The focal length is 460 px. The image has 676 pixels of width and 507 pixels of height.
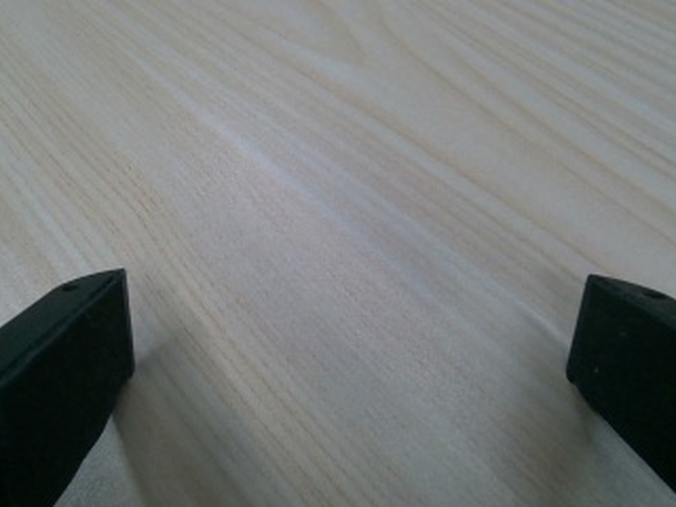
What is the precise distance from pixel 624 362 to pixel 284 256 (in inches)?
2.71

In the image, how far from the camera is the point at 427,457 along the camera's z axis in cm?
9.1

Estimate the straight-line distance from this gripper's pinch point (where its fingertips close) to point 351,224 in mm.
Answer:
14

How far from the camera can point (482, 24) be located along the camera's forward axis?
0.500 ft

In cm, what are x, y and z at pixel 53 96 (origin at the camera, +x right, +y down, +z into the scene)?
(-8.4, -4.7, 12.9)

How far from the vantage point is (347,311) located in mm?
104

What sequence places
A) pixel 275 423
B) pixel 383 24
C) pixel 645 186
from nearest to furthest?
pixel 275 423
pixel 645 186
pixel 383 24

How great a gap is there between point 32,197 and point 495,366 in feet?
0.392

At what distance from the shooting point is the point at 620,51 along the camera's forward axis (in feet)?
0.489

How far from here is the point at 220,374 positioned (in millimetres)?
95

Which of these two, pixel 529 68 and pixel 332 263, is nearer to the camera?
pixel 332 263

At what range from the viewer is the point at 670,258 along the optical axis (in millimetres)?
115

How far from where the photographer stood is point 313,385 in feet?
0.314

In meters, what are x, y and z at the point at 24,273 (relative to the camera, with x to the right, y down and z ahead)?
(-0.075, 0.005, 0.103)

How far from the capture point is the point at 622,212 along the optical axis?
12.1 centimetres

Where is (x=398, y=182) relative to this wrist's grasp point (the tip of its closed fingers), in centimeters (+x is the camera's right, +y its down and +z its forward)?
(1.5, -2.5, 0.8)

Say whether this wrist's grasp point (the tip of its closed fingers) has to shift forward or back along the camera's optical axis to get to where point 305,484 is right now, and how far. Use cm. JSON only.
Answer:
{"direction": "back", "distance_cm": 2.6}

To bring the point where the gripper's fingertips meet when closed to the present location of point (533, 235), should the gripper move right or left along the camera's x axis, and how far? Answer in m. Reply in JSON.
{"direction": "right", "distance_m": 0.047}

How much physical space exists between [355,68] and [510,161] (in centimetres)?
5.3

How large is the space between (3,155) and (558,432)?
0.496ft

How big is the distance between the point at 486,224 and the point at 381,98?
4.9 centimetres

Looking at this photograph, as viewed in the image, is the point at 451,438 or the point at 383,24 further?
the point at 383,24

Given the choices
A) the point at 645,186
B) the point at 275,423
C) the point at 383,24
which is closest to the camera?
the point at 275,423

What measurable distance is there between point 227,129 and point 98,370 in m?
0.077

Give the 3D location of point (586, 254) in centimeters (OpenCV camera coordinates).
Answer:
(5.9, 0.0, 11.4)

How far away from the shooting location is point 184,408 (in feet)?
0.301
